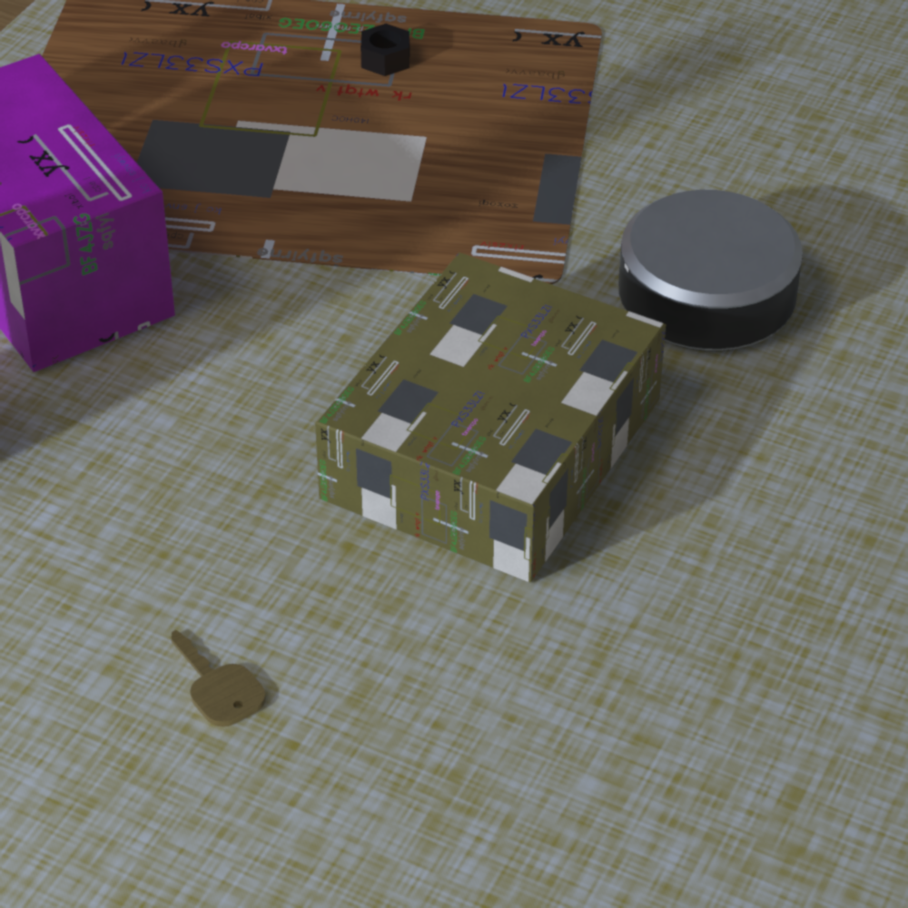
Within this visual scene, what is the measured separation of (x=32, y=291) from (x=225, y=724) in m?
0.24

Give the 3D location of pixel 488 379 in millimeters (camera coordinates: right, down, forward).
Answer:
(15, -32, 1061)

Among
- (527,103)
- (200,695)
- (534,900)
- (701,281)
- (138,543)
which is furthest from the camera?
(527,103)

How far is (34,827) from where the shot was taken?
0.95m

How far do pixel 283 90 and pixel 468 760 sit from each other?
0.46 meters

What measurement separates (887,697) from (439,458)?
209mm

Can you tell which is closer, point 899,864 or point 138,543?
point 899,864

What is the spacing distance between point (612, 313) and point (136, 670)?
0.27 m

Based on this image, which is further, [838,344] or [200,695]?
[838,344]

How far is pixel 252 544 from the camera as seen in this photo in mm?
1056

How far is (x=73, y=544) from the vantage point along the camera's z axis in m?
1.06

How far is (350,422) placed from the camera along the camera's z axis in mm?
1042

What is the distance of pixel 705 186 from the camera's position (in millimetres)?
1233

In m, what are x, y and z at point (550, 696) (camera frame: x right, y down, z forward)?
(0.039, 0.099, 0.996)

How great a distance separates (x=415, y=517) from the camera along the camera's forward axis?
3.442 feet

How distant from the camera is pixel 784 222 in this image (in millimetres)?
1157

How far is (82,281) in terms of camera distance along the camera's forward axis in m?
1.11

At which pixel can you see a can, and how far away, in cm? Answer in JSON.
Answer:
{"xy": [711, 269], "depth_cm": 113.3}
